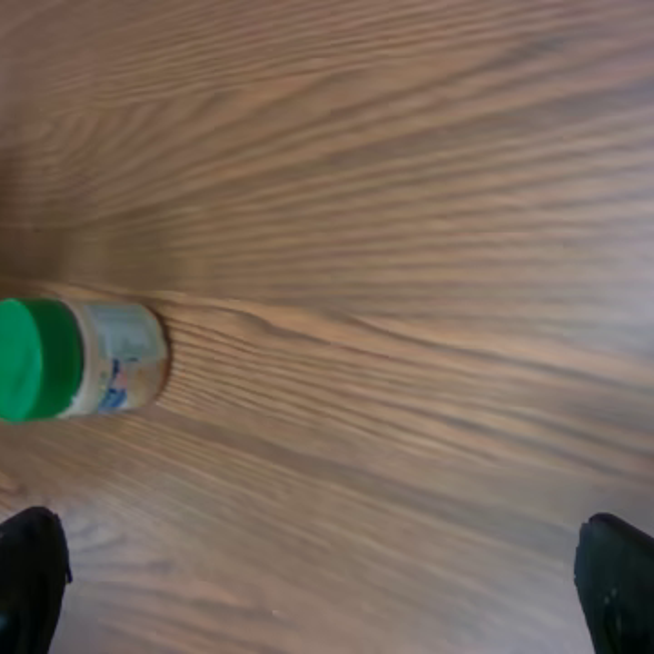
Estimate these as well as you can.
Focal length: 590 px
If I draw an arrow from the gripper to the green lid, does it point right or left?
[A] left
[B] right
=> [A]
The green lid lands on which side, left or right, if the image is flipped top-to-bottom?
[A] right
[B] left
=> [B]
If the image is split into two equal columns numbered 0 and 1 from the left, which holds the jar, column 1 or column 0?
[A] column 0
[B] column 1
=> [A]
